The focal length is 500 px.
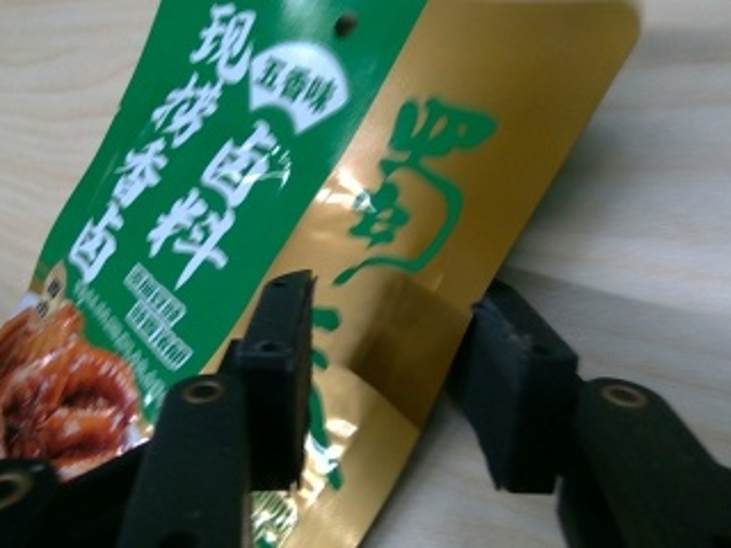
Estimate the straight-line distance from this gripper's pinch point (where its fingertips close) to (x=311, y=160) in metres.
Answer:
0.04

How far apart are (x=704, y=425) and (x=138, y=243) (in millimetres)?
147

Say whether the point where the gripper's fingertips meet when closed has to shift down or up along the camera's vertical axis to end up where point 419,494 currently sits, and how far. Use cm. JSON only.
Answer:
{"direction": "down", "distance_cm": 4.1}

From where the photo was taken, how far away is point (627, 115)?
110mm

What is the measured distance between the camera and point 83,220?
6.54 inches

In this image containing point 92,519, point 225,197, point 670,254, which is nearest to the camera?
point 92,519

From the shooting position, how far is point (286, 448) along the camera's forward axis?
0.241ft

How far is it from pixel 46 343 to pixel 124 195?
0.182 feet

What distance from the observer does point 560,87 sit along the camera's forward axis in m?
0.10

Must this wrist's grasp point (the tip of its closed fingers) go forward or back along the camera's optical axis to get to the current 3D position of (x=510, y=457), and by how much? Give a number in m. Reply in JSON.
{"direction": "back", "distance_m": 0.039}

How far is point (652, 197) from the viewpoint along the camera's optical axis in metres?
0.10

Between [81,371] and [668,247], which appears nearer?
[668,247]

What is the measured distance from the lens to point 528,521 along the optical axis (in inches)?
3.87

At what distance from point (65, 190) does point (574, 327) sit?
0.19 meters

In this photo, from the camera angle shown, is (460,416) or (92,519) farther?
(460,416)

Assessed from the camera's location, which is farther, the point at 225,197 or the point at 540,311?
the point at 225,197

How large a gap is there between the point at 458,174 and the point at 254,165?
60 mm

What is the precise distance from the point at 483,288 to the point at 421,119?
45 mm

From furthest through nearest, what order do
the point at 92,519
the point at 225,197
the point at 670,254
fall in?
the point at 225,197, the point at 670,254, the point at 92,519

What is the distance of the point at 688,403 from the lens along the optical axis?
9.4cm

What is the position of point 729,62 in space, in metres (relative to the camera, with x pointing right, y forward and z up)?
(0.073, 0.103, 0.042)

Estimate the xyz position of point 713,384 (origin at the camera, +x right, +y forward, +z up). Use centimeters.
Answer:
(6.3, 9.3, -2.0)

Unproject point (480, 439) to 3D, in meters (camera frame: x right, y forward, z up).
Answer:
(0.020, 0.086, -0.028)

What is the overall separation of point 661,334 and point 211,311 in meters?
0.10

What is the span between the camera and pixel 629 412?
2.58 inches

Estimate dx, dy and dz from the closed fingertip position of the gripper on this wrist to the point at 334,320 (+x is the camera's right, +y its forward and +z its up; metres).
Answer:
(-0.009, 0.005, -0.004)

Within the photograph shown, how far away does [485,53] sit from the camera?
0.367 feet
